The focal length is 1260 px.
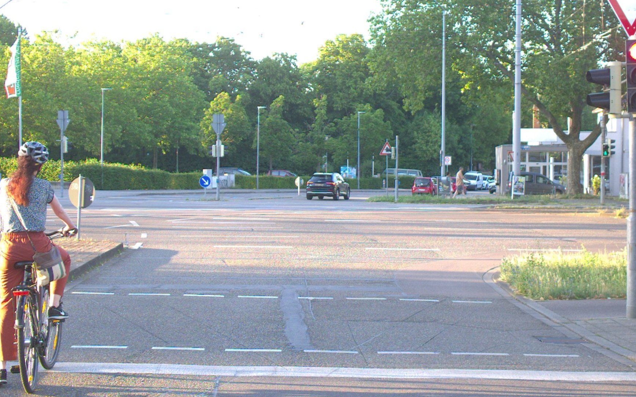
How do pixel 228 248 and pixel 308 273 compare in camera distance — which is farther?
pixel 228 248

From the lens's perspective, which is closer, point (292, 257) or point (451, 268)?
point (451, 268)

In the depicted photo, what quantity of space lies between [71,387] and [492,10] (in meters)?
57.1

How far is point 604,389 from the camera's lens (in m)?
9.69

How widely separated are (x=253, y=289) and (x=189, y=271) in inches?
103

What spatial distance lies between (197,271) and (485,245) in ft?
29.6

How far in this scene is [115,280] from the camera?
693 inches

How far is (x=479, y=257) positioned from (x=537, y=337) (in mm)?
10868

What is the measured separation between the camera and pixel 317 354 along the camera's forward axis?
11.4 m

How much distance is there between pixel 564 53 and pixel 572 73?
1.84m

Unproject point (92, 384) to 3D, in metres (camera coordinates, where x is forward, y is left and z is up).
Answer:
(9.42, 1.68, -1.38)

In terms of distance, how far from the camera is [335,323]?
13650 mm

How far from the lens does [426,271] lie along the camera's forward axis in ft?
67.4

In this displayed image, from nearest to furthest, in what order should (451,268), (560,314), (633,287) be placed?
(560,314)
(633,287)
(451,268)

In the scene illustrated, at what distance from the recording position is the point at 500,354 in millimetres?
11630

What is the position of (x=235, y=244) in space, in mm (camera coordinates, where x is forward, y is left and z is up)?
(25316, 1652, -926)

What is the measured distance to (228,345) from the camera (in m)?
11.8

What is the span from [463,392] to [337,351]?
2.37 metres

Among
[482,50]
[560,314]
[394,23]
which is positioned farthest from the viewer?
[394,23]

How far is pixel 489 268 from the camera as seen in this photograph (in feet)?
69.9

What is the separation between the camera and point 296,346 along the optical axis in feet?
39.3

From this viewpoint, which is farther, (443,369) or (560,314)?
(560,314)

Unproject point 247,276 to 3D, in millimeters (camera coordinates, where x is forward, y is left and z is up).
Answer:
(18809, 1050, -1152)
